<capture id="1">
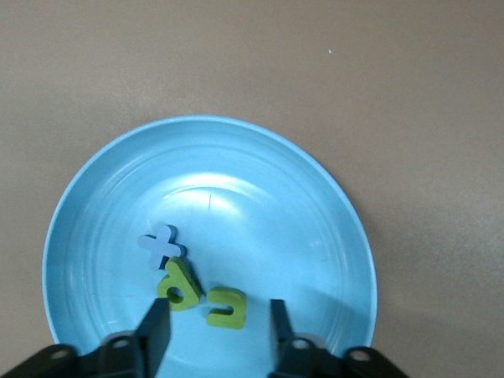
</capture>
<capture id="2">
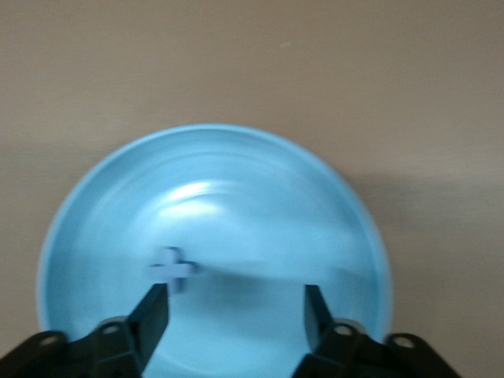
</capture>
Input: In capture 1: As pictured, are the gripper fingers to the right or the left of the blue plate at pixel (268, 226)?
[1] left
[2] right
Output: 1
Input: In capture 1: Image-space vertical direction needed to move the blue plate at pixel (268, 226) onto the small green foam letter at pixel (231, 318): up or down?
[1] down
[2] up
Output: 1
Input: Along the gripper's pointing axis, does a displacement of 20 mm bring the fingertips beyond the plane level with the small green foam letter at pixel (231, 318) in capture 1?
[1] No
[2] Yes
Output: 1
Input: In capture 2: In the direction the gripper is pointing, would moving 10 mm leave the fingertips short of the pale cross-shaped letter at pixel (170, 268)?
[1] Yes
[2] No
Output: 1
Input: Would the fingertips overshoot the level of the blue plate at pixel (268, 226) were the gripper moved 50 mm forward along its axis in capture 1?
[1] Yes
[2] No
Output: 1
